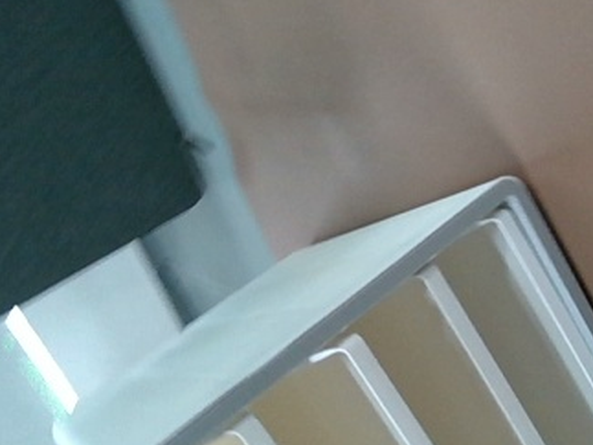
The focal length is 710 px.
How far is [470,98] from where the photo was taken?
0.44 metres

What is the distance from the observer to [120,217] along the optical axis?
287.0 cm

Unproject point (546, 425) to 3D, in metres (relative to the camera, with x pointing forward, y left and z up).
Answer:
(0.451, -0.166, -0.136)

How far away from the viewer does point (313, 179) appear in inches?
26.19

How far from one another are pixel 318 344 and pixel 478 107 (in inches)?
7.18

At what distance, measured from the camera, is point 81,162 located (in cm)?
277.5

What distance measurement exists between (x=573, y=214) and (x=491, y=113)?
8.0 centimetres

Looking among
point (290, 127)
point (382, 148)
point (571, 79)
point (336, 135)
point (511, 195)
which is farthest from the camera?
point (290, 127)

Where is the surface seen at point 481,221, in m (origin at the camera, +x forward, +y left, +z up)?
(0.426, -0.114, 0.001)

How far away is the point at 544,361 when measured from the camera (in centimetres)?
45.9

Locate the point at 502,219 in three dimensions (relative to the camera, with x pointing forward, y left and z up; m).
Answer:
(0.424, -0.126, 0.002)

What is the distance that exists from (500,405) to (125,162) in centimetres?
257.0

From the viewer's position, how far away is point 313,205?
69.3 cm

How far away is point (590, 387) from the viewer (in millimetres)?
439

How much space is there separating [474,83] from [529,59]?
1.97 inches

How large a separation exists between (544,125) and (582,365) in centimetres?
15.9

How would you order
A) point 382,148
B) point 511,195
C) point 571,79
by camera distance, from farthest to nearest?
point 382,148 → point 511,195 → point 571,79

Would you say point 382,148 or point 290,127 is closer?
point 382,148

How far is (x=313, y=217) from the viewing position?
2.322ft

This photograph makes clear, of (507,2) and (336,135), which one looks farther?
(336,135)

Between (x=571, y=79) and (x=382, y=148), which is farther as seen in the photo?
(x=382, y=148)

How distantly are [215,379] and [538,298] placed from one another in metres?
0.21

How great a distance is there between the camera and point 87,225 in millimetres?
2807
